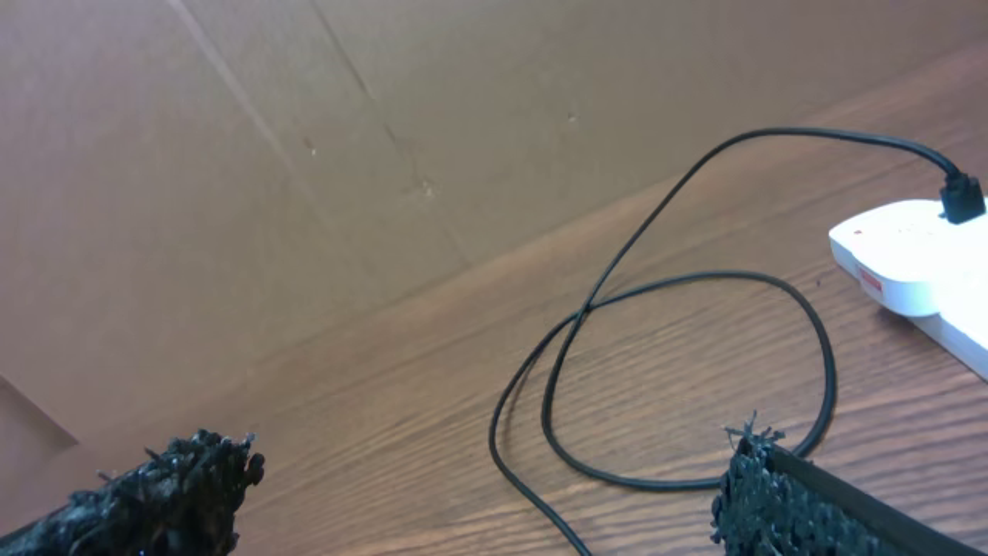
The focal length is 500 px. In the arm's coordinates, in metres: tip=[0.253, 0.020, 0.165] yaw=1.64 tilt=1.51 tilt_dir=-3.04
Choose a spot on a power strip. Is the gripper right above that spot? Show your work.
Power strip: at (914, 255)
Spot straight below the gripper: below the image
Offset right in the image ≈ 0.173 m
Offset up in the image ≈ 0.160 m
Image right, in the arm's axes = (cos(yaw), sin(yaw)) = (cos(1.64), sin(1.64)) = (-0.069, 0.998)
Image up, in the arm's axes = (-sin(yaw), cos(yaw)) = (-0.998, -0.069)
Move = offset right × image right + offset up × image up = 0.173 × (-0.069, 0.998) + 0.160 × (-0.998, -0.069) = (-0.172, 0.162) m
Target = tip + move = (0.253, 0.020) + (-0.172, 0.162) = (0.081, 0.182) m
Length of the move = √((-0.172)² + 0.162²) = 0.236 m
Lined up (within 0.02 m)? 0.236 ≥ 0.02, so no
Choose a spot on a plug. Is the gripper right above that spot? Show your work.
Plug: at (962, 198)
Spot straight below the gripper: below the image
Offset right in the image ≈ 0.196 m
Offset up in the image ≈ 0.161 m
Image right, in the arm's axes = (cos(yaw), sin(yaw)) = (cos(1.64), sin(1.64)) = (-0.069, 0.998)
Image up, in the arm's axes = (-sin(yaw), cos(yaw)) = (-0.998, -0.069)
Move = offset right × image right + offset up × image up = 0.196 × (-0.069, 0.998) + 0.161 × (-0.998, -0.069) = (-0.174, 0.184) m
Target = tip + move = (0.253, 0.020) + (-0.174, 0.184) = (0.079, 0.204) m
Length of the move = √((-0.174)² + 0.184²) = 0.253 m
Lined up (within 0.02 m)? 0.253 ≥ 0.02, so no
